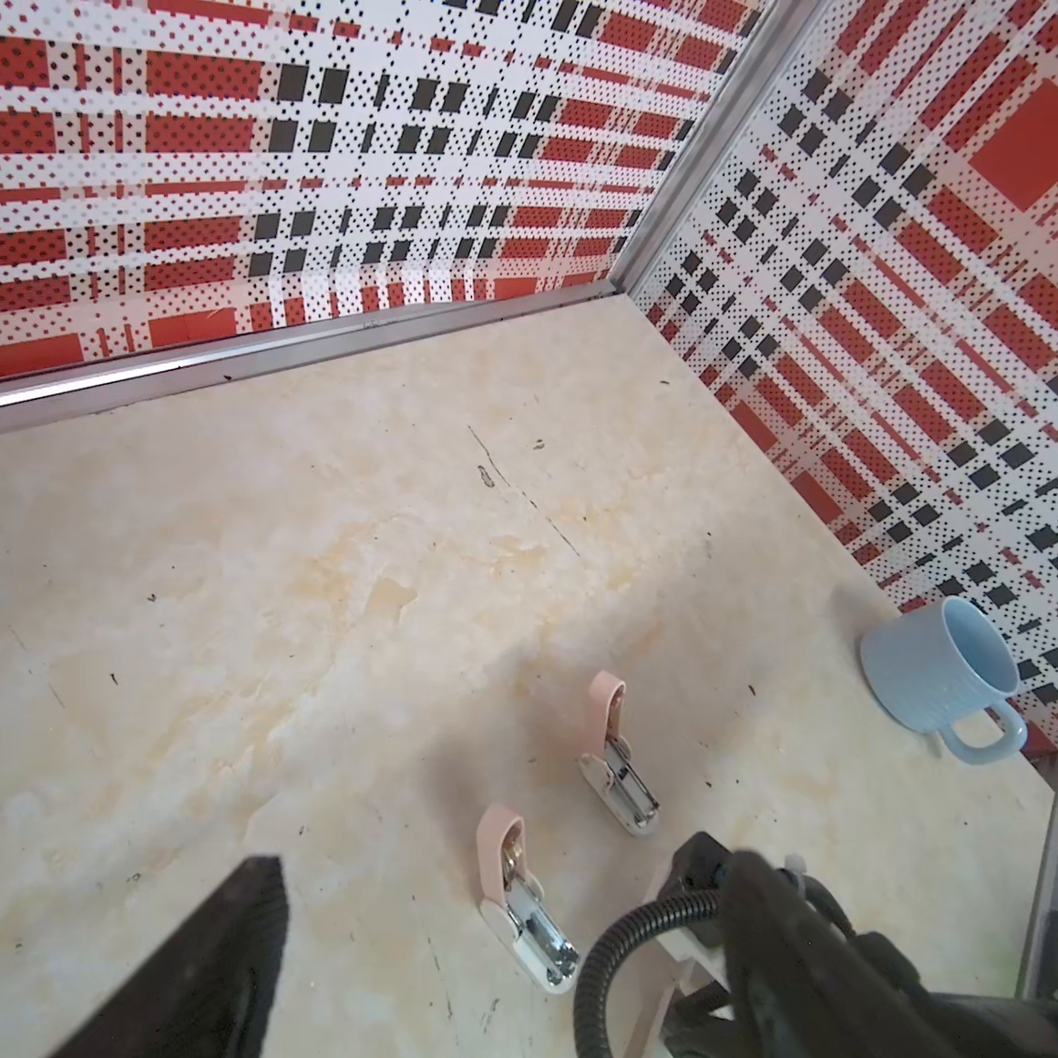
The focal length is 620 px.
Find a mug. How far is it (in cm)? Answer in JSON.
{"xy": [940, 670], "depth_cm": 54.4}
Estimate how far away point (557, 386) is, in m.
0.633
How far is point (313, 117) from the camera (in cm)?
42.3
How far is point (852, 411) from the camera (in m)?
0.721
